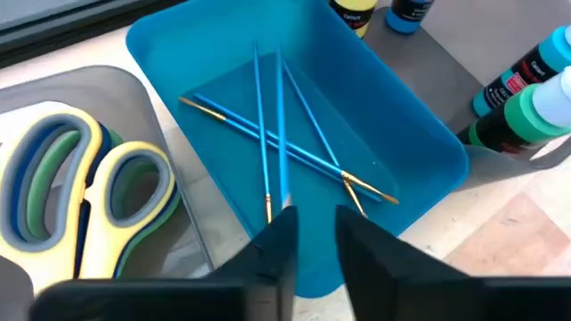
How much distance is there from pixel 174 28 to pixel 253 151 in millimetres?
95

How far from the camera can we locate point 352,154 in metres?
0.222

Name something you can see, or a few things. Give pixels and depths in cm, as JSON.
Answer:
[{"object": "blue tray", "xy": [420, 134], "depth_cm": 17.6}]

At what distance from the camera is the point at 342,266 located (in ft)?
0.308

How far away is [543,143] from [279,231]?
17.1 centimetres

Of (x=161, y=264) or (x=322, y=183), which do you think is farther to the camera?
(x=322, y=183)

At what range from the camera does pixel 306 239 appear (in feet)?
0.647

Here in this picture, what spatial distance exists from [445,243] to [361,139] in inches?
3.79

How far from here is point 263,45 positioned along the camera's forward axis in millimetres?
230

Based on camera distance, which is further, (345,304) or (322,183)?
(322,183)

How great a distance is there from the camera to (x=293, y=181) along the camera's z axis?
0.212 meters

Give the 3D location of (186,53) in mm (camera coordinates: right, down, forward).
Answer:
(-67, -72, 196)

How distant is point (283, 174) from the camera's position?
209 mm

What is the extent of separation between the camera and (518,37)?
11.27 inches

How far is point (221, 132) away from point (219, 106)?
20 millimetres

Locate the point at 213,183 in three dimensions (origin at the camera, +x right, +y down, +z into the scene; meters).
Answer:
(-0.051, 0.017, 0.206)

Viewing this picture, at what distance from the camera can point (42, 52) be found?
9.03 inches

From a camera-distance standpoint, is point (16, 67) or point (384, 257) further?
point (16, 67)
